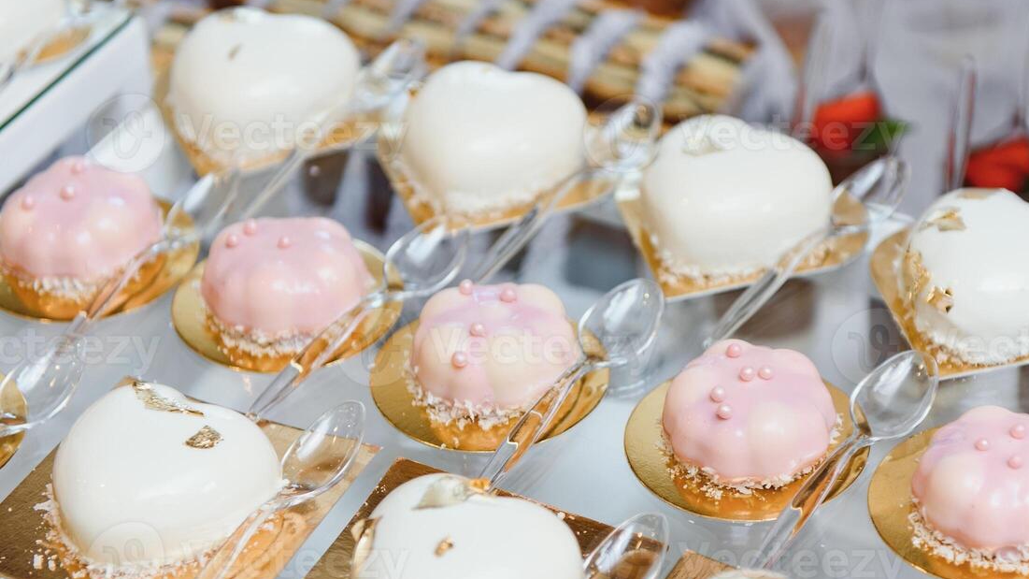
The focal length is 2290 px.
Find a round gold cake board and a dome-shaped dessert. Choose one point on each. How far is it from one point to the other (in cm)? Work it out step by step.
Round gold cake board: at (928, 561), depth ≈ 61.1 cm
Dome-shaped dessert: at (750, 415), depth ≈ 62.6 cm
Offset across the image ≈ 6.1 cm
Depth offset = 62.6 - 61.1 = 1.5 cm
Distance = sqrt(offset across the image^2 + depth offset^2) = sqrt(6.1^2 + 1.5^2) = 6.3 cm
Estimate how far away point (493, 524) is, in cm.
58.1
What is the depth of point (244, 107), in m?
0.76
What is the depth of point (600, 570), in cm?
59.6
